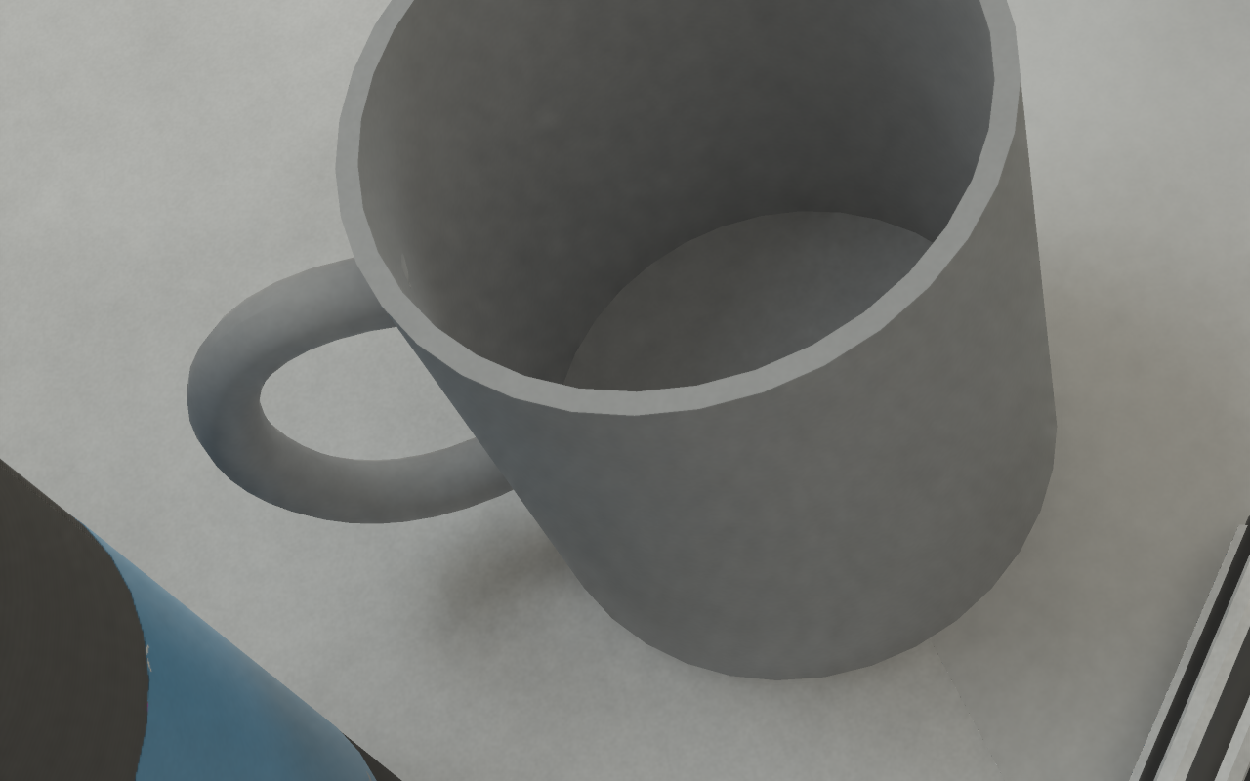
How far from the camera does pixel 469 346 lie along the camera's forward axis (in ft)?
0.936

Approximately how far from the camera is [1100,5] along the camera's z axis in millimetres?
347

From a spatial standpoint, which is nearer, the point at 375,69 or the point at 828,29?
the point at 375,69

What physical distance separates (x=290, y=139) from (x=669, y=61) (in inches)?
4.16

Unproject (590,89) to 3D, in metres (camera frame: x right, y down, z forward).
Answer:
(-0.005, -0.045, 0.296)

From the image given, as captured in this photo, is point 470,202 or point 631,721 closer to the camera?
point 470,202

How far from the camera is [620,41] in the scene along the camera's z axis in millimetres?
291

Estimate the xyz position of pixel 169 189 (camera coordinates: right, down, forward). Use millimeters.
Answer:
(-87, -39, 378)

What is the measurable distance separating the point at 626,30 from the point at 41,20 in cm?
17.0

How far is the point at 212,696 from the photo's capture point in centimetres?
21.7

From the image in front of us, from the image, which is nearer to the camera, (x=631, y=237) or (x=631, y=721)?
(x=631, y=721)

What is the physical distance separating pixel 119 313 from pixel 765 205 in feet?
0.406

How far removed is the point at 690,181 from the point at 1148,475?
8.7 centimetres

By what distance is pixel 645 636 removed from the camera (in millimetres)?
308

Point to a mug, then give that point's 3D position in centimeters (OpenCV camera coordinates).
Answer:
[689,267], at (1.1, -2.1, 33.8)

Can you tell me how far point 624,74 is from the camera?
29.7 centimetres

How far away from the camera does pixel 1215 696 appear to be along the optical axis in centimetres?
27.3

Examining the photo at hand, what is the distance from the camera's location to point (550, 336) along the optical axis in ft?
1.064
